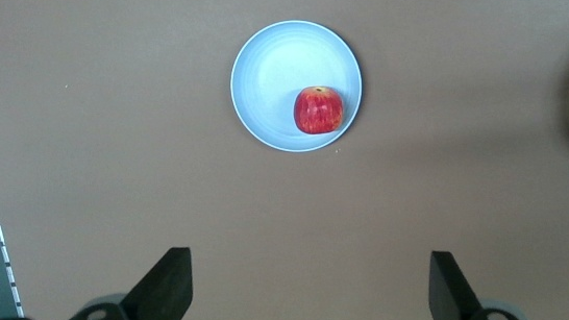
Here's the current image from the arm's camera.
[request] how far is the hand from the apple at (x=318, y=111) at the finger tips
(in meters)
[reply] It's 0.416 m.
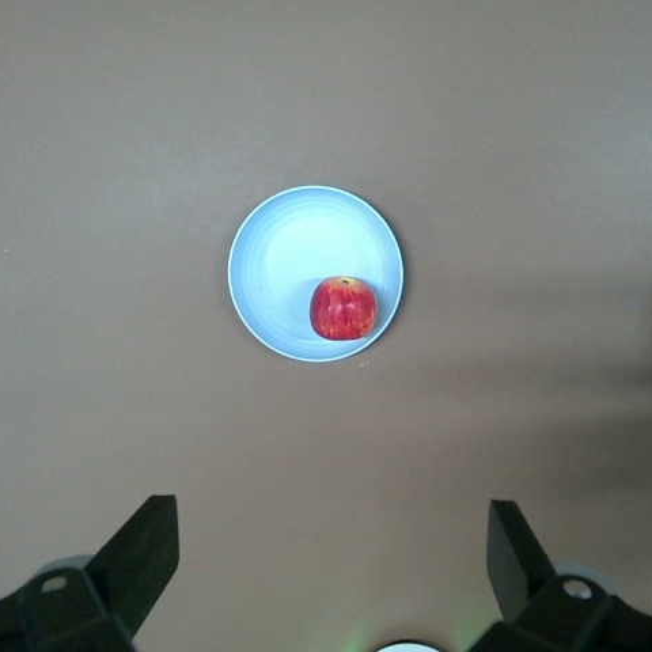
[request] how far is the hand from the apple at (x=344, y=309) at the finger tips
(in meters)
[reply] It's 0.403 m.
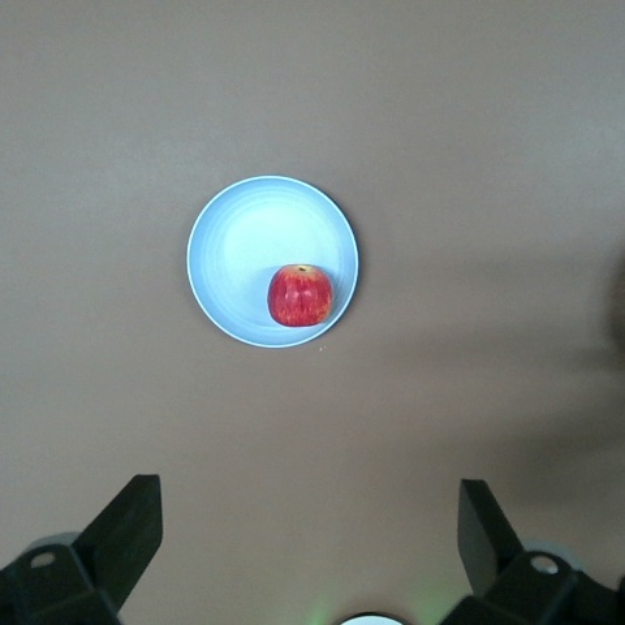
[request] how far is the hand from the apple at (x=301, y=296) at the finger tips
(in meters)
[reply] It's 0.395 m.
